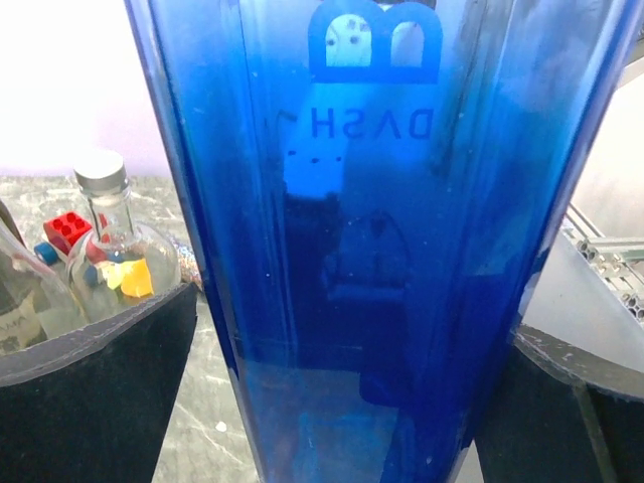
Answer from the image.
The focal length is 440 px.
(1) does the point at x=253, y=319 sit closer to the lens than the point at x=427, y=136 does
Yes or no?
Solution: no
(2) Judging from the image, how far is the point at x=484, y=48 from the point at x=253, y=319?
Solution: 68 mm
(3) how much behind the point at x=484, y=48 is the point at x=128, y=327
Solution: 41 mm
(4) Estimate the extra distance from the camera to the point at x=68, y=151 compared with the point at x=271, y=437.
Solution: 573 mm
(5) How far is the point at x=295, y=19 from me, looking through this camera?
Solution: 61 mm
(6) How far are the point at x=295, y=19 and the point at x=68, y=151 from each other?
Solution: 750 mm
